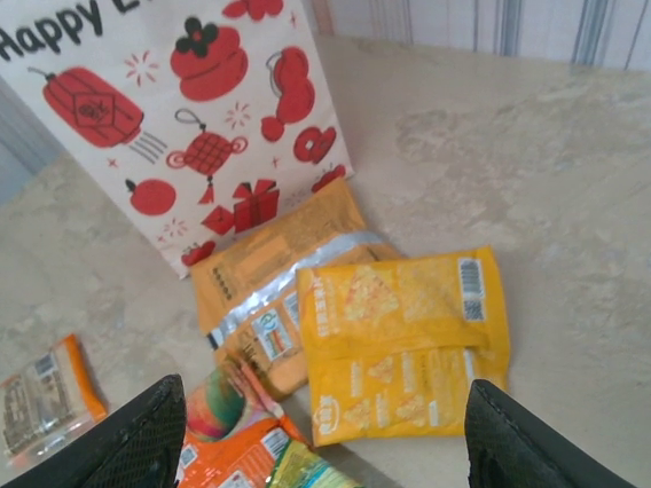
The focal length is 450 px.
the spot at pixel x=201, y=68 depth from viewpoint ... 31.0 cm.
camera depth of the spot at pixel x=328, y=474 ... 27.9 cm.
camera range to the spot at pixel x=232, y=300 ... 38.6 cm.
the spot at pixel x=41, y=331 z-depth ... 45.3 cm.
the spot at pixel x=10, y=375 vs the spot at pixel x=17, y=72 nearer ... The spot at pixel x=17, y=72.
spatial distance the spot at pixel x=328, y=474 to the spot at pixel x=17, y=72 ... 31.1 cm.
